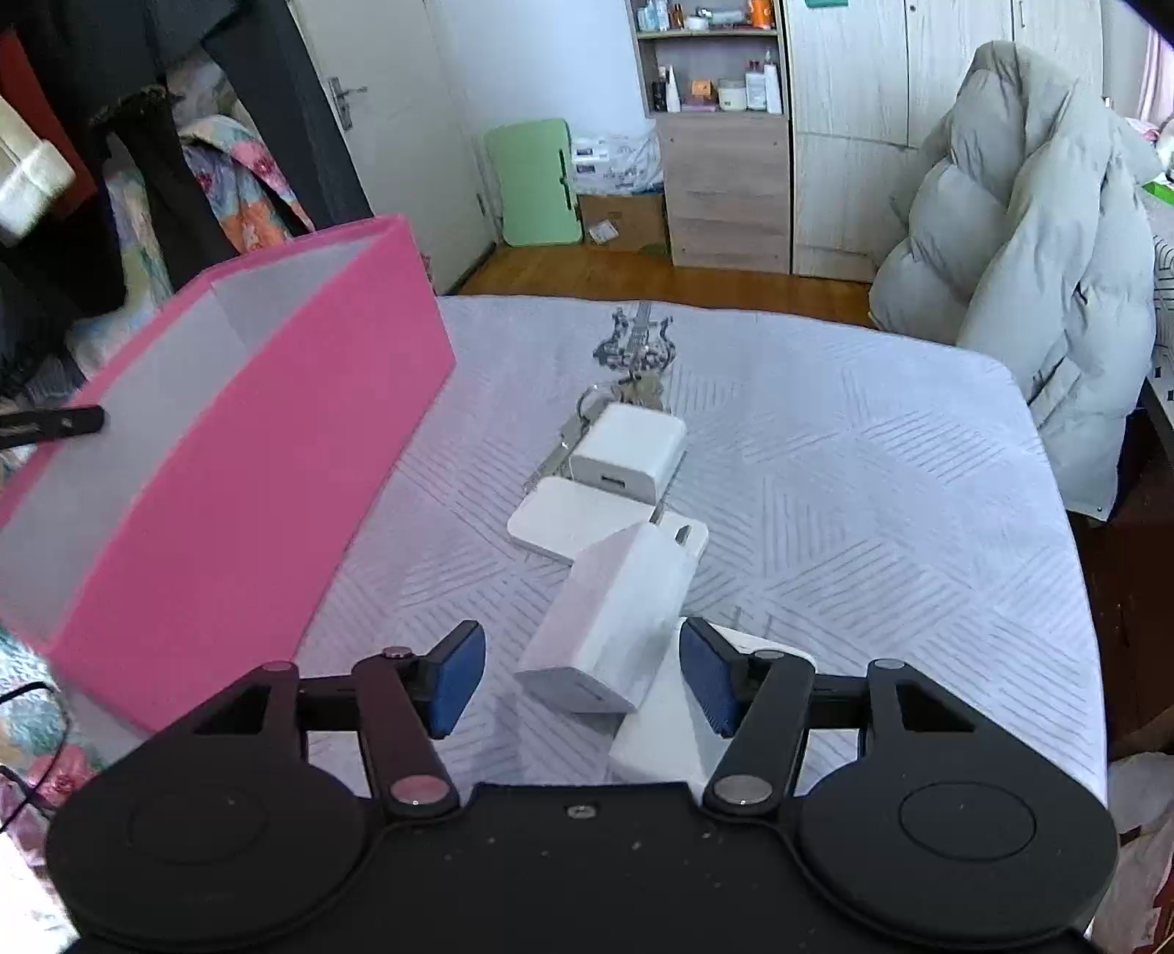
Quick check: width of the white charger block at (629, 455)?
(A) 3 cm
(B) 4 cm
B
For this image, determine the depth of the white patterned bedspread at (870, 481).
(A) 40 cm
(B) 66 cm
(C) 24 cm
C
